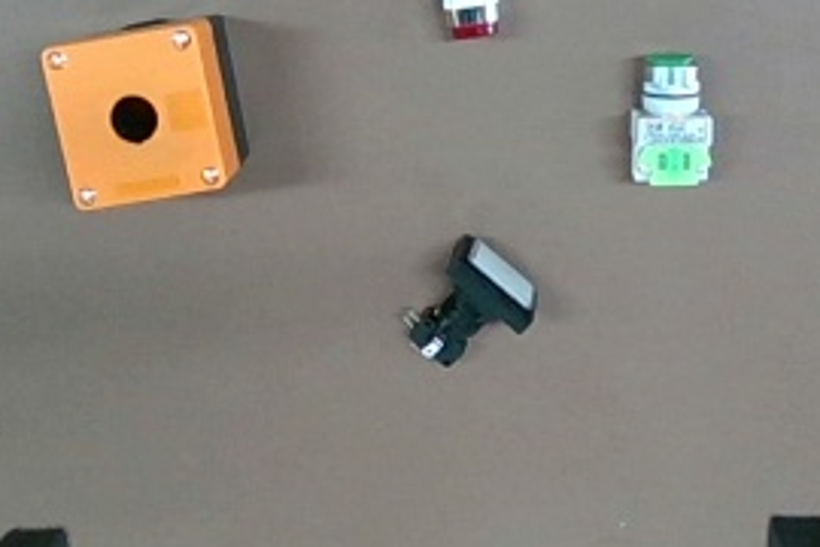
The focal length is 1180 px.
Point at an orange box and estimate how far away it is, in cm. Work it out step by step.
Location: (144, 92)
Edge pixels: (130, 29), (161, 197)
Apparent size = sqrt((161 - 130)^2 + (197 - 29)^2) = 171 px
Actual size ≈ 7.7 cm
Distance from the camera = focal length * actual size / apparent size = 1180 * 7.7 / 171 = 53.1 cm
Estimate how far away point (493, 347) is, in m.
0.62
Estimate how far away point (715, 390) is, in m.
0.63
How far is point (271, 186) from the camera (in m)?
0.60
